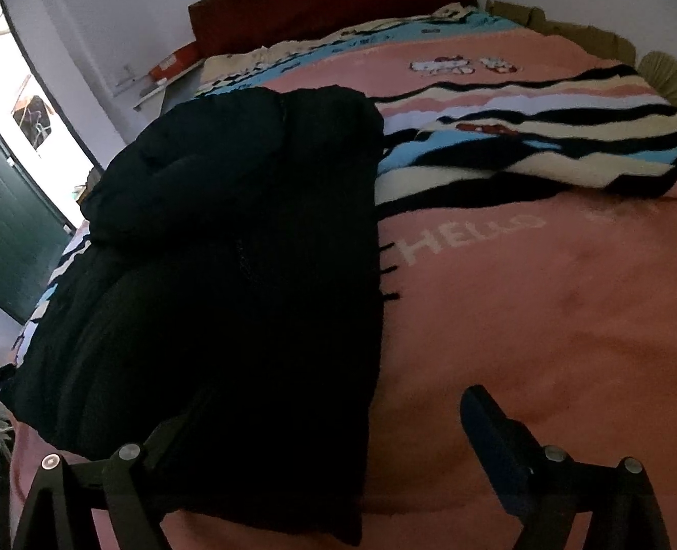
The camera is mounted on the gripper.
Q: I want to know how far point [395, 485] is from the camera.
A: 10.7 cm
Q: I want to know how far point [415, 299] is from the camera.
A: 16.4 cm
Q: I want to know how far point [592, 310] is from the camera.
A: 13.1 cm
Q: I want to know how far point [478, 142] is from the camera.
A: 23.9 cm
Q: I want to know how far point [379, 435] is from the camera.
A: 12.3 cm
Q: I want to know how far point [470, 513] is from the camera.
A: 9.1 cm
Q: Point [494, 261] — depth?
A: 16.6 cm
